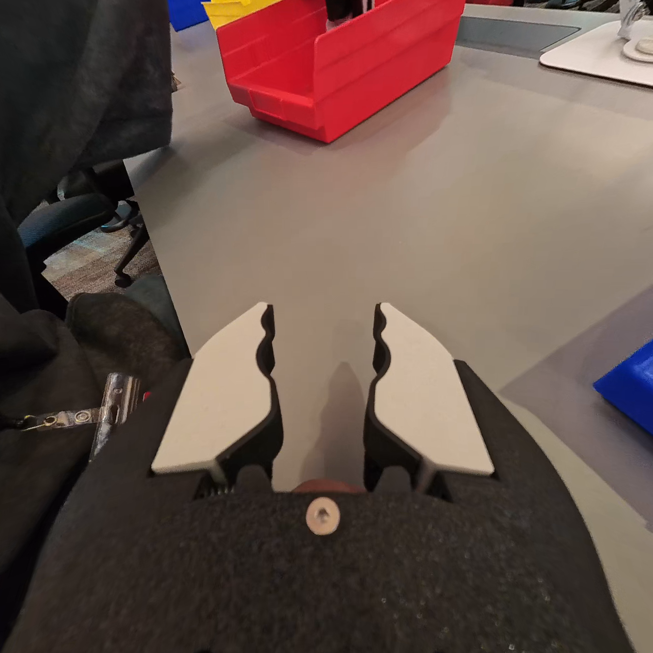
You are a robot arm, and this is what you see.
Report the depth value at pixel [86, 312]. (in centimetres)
Approximately 35.4 cm.
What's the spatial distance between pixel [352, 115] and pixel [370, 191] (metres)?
About 0.147 m, straight-line.
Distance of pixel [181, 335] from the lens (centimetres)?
33.6 cm.
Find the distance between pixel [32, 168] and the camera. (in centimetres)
Close to 28.9 cm.
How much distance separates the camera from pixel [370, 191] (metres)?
The depth is 0.296 m.
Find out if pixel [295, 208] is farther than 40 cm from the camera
No
